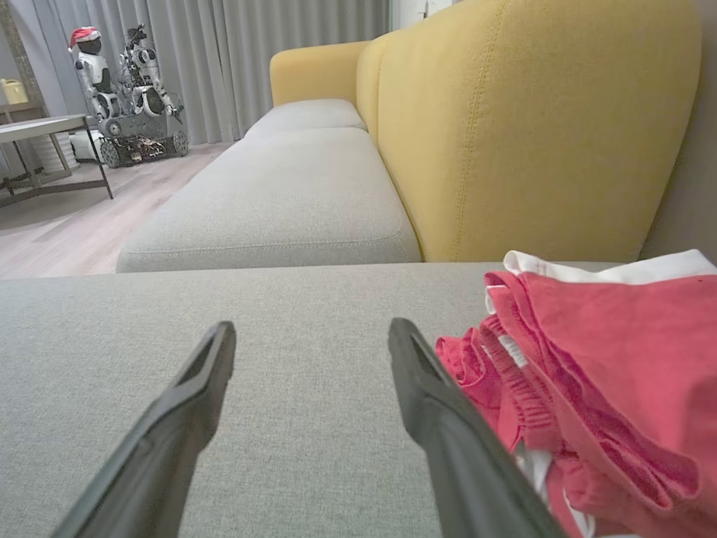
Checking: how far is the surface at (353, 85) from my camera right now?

Approx. 268.8cm

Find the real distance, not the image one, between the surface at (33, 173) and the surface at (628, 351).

Approx. 324.3cm

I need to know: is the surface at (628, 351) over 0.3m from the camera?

No

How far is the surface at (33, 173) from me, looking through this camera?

Approx. 234.8cm

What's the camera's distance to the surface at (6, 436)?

Approx. 23.9cm

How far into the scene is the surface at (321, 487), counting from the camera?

Approx. 21.6cm

